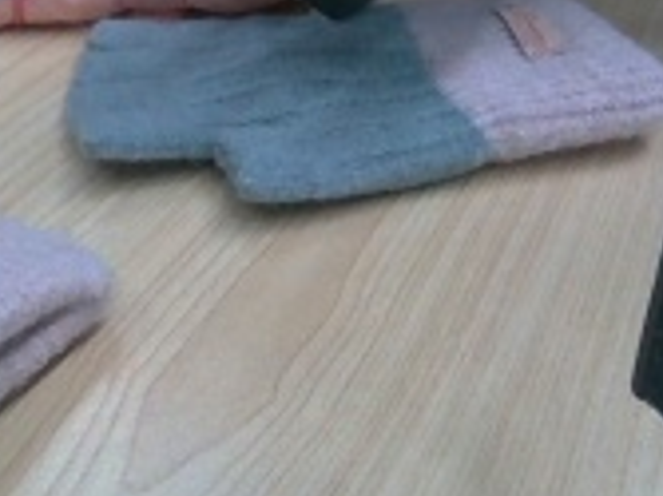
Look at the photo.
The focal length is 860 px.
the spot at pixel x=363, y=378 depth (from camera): 0.177 metres
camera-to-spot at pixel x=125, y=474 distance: 0.154 metres
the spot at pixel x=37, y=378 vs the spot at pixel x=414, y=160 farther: the spot at pixel x=414, y=160
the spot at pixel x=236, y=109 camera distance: 0.233 metres
